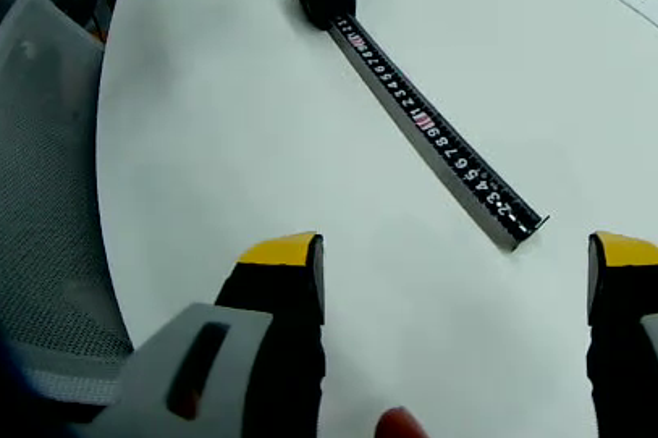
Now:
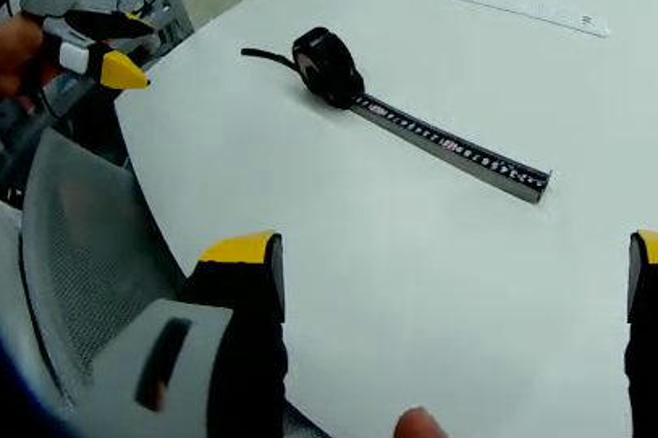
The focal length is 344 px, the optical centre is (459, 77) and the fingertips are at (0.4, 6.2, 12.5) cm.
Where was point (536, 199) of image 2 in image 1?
[511, 247]
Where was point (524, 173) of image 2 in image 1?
[508, 203]
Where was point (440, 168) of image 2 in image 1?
[400, 148]
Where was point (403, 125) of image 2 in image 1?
[377, 71]
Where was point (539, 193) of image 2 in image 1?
[517, 240]
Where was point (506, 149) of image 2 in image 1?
[501, 154]
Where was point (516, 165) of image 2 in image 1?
[502, 186]
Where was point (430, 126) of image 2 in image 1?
[410, 85]
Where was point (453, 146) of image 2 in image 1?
[427, 124]
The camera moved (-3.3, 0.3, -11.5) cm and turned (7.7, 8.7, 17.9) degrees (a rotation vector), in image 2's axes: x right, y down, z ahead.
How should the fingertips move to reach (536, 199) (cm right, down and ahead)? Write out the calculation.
Same point in image 1: (511, 247)
Lens distortion: significant, but it mostly cancels in the depth
Corrected for the turn = (511, 247) rotated by (-7.7, -8.7, -17.9) degrees = (521, 285)
Disparity in y = 285 - 199 = 86 px
Pixels from centre = 285 - 77 = 208 px
Depth = (focal length * move down - pixels from centre * move ahead) / disparity = (344 * 0.3 - 208 * (-11.5)) / 86 = (103.2 - (-2392)) / 86 = 2495.2 / 86 = 29.0 cm
Right of the camera ~ 6.9 cm
Down from the camera ~ 11.0 cm
Offset = (right, down, depth) - fingertips = (6.9, 11.0, 29.0) - (0.4, 6.2, 12.5) = (6.5, 4.8, 16.5) cm
Would the fingertips close on that exact spot? no
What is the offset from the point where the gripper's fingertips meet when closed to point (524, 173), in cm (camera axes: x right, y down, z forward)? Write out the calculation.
Same point in image 1: (508, 203)
Lens distortion: small
Corrected for the turn = (508, 203) rotated by (-7.7, -8.7, -17.9) degrees = (502, 240)
Disparity in y = 240 - 173 = 67 px
Pixels from centre = 240 - 77 = 163 px
Depth = (focal length * move down - pixels from centre * move ahead) / disparity = (344 * 0.3 - 163 * (-11.5)) / 67 = (103.2 - (-1874.5)) / 67 = 1977.7 / 67 = 29.5 cm
Right of the camera ~ 5.8 cm
Down from the camera ~ 8.6 cm
Offset = (right, down, depth) - fingertips = (5.8, 8.6, 29.5) - (0.4, 6.2, 12.5) = (5.4, 2.4, 17.0) cm
Would the fingertips close on that exact spot? no
